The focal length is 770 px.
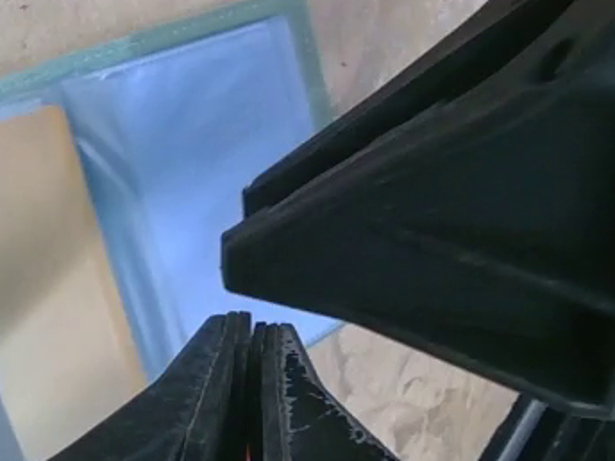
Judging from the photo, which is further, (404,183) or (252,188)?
(252,188)

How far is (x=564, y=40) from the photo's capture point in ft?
0.387

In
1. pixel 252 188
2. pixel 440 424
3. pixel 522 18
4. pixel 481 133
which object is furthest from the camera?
pixel 440 424

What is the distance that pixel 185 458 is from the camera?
82 mm

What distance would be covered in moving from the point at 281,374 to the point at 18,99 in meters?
0.108

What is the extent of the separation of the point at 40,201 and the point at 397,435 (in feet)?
0.532

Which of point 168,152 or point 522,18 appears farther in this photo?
point 168,152

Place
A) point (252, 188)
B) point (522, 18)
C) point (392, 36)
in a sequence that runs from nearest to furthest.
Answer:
1. point (522, 18)
2. point (252, 188)
3. point (392, 36)

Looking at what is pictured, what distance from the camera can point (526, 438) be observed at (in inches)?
13.56

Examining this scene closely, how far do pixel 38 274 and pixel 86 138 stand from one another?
35 mm

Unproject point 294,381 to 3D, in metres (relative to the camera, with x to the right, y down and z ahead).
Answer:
(-0.002, 0.021, 0.107)

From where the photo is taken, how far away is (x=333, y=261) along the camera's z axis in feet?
0.500

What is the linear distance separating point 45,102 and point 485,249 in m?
0.110

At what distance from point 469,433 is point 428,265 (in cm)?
18.9

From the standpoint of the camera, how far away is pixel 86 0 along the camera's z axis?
18.8cm

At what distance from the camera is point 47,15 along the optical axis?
0.182 m

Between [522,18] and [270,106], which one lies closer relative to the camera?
[522,18]

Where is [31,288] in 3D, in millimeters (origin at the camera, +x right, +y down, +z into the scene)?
(-67, 14, 185)

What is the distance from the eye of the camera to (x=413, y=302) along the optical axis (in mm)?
153

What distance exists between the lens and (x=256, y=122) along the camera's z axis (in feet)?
0.740

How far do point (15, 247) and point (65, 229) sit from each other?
1.3cm

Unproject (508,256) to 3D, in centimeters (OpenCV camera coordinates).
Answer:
(3.6, 0.5, 14.0)

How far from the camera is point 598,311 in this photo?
0.450 feet
